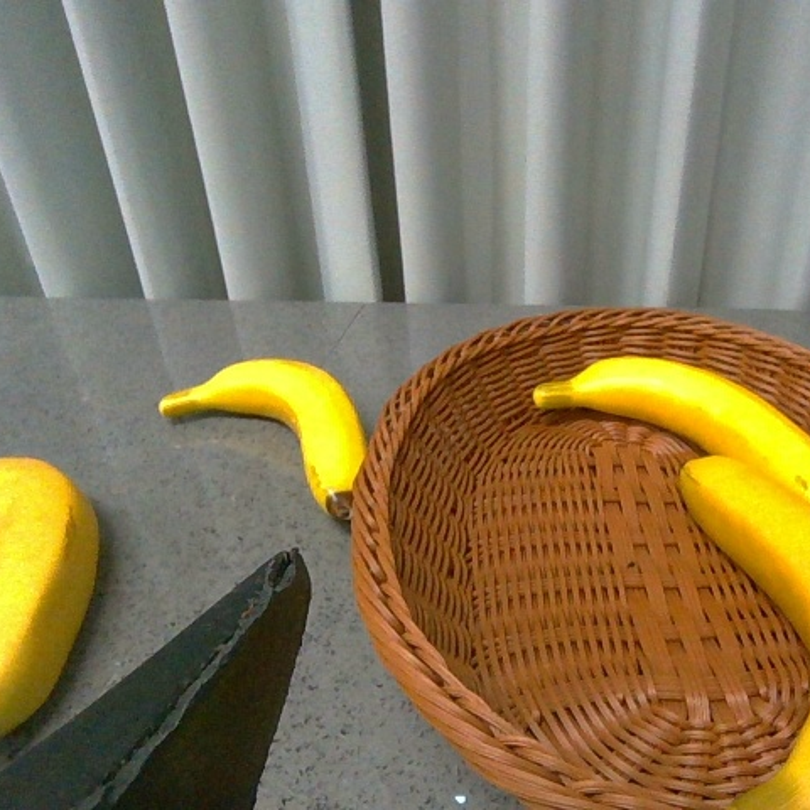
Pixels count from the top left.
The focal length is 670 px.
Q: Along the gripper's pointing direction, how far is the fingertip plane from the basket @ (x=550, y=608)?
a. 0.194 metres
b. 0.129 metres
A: b. 0.129 metres
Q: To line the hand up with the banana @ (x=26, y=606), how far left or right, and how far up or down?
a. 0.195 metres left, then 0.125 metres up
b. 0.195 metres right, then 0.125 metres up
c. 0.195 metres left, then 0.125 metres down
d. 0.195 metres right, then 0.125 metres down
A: c. 0.195 metres left, then 0.125 metres down
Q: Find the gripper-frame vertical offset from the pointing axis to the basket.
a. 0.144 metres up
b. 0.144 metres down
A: b. 0.144 metres down
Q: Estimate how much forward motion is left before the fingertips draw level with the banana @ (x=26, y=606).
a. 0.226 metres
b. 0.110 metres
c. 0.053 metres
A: b. 0.110 metres
